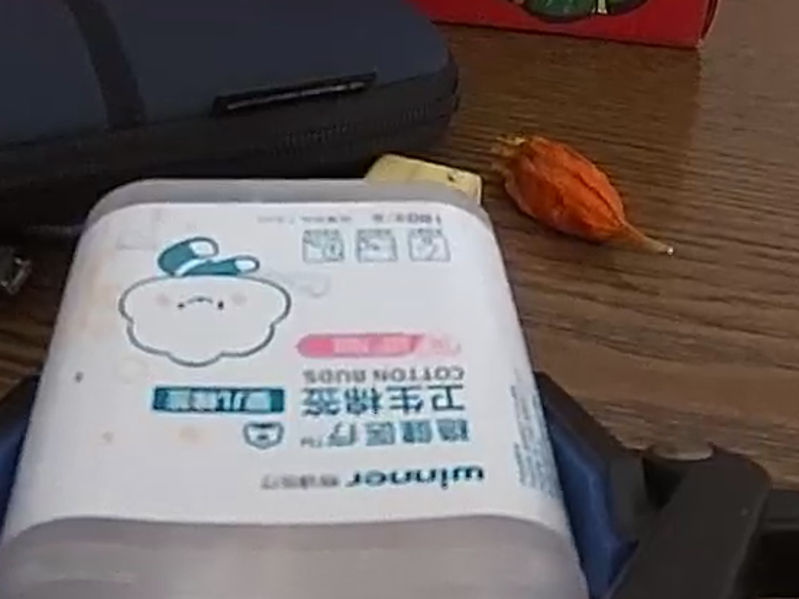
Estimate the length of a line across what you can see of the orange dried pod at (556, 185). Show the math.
Physical size ≈ 3.9 cm
Endpoints: (498, 147), (658, 254)
Apparent size = √((658 - 498)² + (254 - 147)²) = 192 px
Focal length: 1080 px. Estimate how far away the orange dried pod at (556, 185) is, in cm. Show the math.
Depth = focal length × physical size / apparent size = 1080 × 3.9 / 192 = 21.9 cm
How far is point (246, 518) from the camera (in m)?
0.096
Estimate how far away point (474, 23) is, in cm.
27.1
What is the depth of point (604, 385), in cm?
17.7
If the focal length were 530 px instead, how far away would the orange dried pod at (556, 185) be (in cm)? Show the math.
Depth = focal length × physical size / apparent size = 530 × 3.9 / 192 = 10.8 cm
